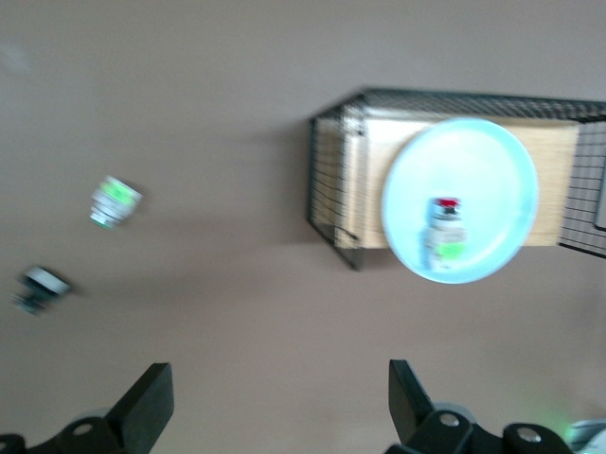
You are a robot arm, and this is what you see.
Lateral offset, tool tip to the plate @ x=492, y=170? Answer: Right: 227 mm.
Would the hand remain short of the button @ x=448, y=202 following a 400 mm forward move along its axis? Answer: No.
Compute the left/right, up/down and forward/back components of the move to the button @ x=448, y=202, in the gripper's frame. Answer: Right: 168 mm; up: 72 mm; forward: 250 mm.
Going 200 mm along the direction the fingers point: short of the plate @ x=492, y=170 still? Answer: Yes.
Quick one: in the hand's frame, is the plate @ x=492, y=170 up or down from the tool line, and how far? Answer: Up: 109 mm.
